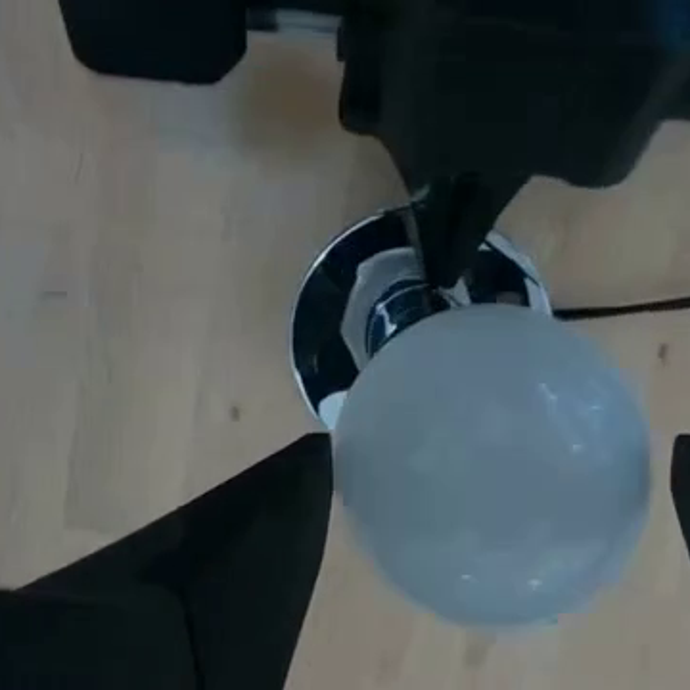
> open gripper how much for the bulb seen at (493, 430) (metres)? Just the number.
0.05
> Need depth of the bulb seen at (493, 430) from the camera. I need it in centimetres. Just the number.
10
